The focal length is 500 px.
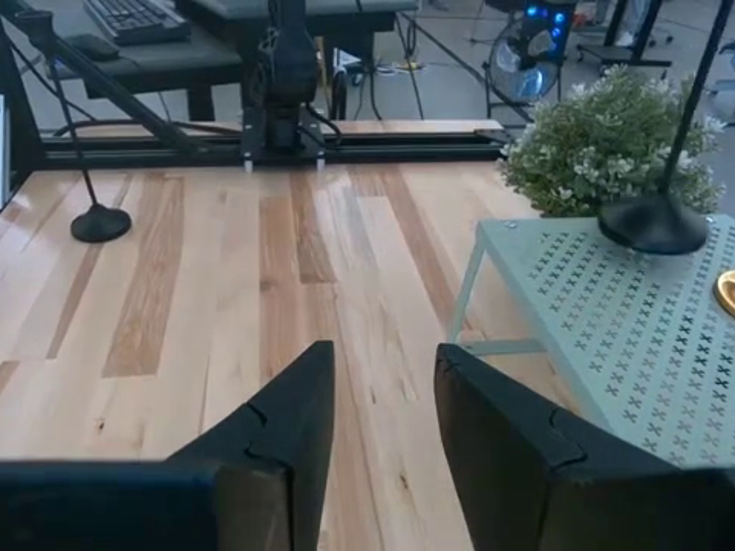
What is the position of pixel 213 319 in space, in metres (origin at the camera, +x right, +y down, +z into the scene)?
(-0.146, 0.041, 0.463)

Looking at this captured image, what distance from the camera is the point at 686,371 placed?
273mm

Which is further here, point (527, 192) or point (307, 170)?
point (307, 170)

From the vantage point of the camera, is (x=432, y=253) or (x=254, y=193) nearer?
(x=432, y=253)

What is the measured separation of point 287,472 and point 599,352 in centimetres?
25.7

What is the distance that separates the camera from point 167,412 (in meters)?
0.376

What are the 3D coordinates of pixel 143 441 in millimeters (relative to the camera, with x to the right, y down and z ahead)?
(-165, 122, 354)

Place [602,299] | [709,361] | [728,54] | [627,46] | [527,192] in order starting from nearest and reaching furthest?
[709,361], [602,299], [527,192], [728,54], [627,46]

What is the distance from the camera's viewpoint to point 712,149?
0.443 metres

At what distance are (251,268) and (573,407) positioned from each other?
0.334 meters

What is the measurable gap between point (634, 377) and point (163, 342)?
36.3 cm

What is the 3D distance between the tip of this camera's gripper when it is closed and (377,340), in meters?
0.354

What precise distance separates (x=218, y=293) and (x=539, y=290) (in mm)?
311

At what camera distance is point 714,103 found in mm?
3516

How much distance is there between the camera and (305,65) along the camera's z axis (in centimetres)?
64.4

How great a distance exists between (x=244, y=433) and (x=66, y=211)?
634 millimetres

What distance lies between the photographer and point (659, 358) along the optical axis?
27.8cm

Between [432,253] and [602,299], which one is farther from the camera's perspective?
[432,253]

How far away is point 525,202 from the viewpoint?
700 millimetres

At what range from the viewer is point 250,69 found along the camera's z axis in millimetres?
934

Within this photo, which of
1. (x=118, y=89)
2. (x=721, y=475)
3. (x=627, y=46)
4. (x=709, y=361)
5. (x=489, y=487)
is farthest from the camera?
(x=627, y=46)

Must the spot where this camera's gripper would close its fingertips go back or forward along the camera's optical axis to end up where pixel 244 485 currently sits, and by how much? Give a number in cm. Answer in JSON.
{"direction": "back", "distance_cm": 6.6}

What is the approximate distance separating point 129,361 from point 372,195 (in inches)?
15.20

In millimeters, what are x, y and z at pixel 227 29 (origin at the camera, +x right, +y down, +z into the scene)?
(-269, -470, 933)

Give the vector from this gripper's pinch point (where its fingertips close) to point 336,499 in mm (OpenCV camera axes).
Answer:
(-26, 133, 226)

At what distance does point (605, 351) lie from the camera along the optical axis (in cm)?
27.8

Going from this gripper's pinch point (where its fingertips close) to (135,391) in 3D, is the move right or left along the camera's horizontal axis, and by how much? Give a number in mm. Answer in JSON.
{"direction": "left", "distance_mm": 192}
